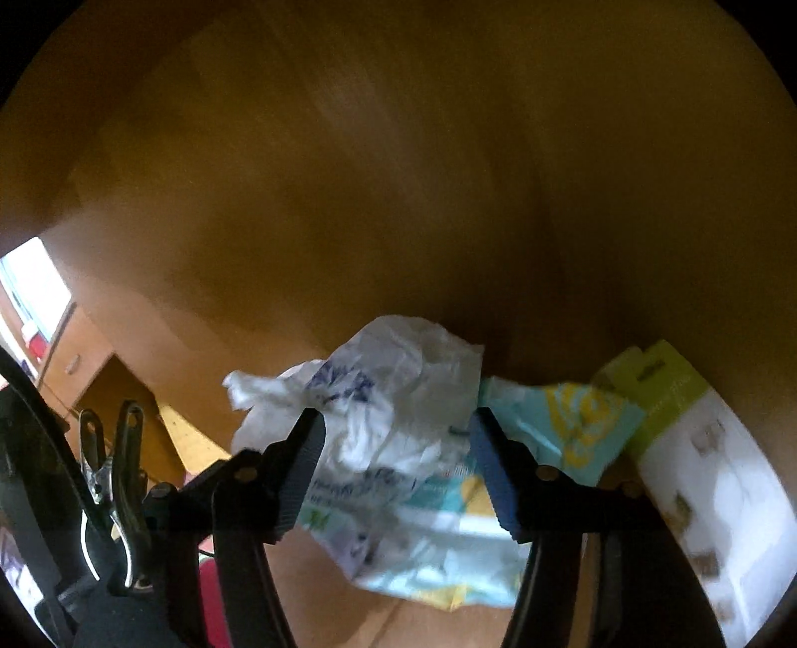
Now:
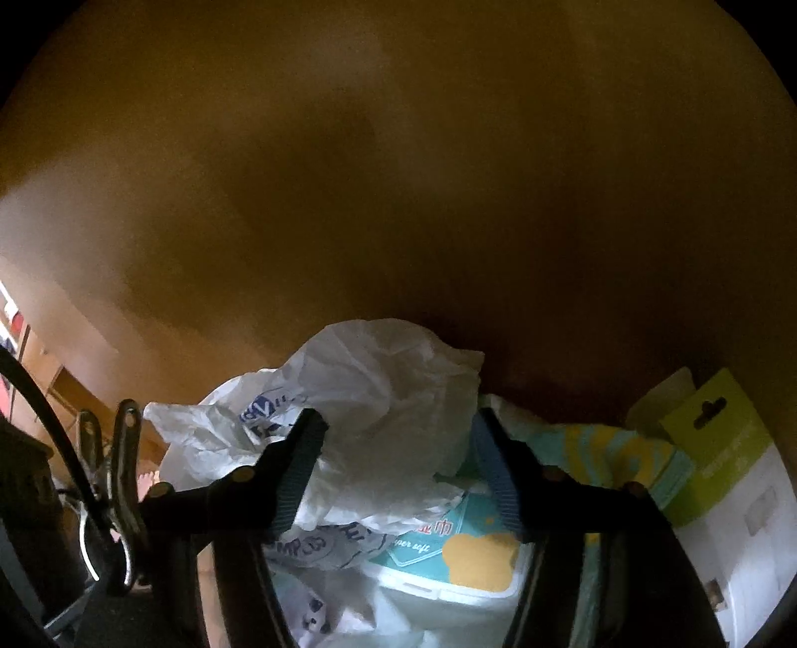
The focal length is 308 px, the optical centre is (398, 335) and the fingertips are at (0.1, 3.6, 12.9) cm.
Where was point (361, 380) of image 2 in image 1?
[395, 363]
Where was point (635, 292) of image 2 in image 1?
[594, 293]
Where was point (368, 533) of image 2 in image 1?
[402, 478]
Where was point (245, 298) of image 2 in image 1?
[303, 296]
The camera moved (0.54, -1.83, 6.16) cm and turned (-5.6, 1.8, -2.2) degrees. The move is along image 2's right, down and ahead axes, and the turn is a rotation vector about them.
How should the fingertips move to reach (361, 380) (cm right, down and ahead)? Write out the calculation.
Match in image 1: (395, 363)
Lens distortion: small
Without the rotation = (395, 363) rotated by (5.6, -1.8, 2.2) degrees = (385, 333)
Disparity in y = 333 - 380 = -47 px
Pixels from centre = 333 - 335 = -2 px
Depth = (focal length * move down - pixels from centre * move ahead) / disparity = (308 * (-1.83) - (-2) * 6.16) / (-47) = (-563.64 - (-12.32)) / (-47) = -551.32 / (-47) = 11.7 cm
Right of the camera = (x - centre x) * depth / focal length = (361 - 398) * 11.7 / 308 = -1.4 cm
Down from the camera = (y - centre y) * depth / focal length = (380 - 335) * 11.7 / 308 = 1.7 cm
Offset = (right, down, depth) - fingertips = (-1.4, 1.7, 11.7) - (0.1, 3.6, 12.9) = (-1.5, -1.9, -1.2) cm
Between the fingers? no
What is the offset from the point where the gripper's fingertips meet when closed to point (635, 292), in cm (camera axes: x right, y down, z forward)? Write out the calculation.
Match in image 1: (594, 293)
Lens distortion: too large to triangulate
Depth by eye ~ 13.3 cm
Right of the camera ~ 13.2 cm
Down from the camera ~ -2.4 cm
Offset = (right, down, depth) - fingertips = (13.2, -2.4, 13.3) - (0.1, 3.6, 12.9) = (13.1, -6.0, 0.4) cm
Between the fingers? no
